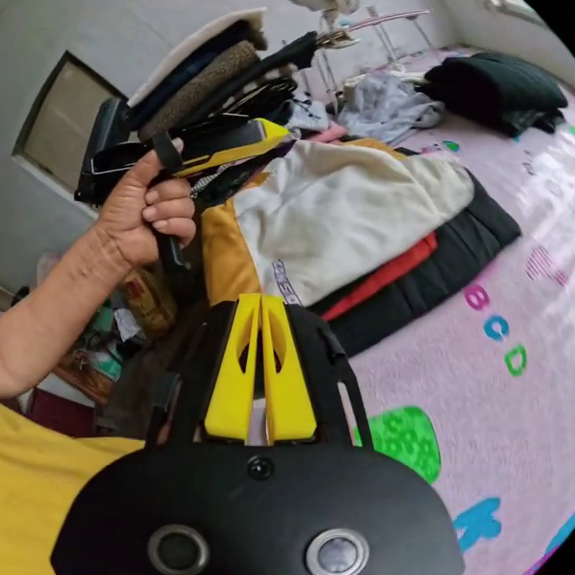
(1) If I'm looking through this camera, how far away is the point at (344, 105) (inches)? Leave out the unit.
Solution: 24.2
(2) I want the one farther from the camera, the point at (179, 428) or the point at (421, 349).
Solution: point at (421, 349)
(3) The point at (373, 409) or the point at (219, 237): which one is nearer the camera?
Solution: point at (373, 409)
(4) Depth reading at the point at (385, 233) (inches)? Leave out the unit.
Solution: 9.7
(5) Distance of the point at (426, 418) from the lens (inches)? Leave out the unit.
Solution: 8.5
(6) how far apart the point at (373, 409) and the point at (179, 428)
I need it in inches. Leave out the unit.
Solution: 10.6
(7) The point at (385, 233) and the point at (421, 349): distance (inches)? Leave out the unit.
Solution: 6.3
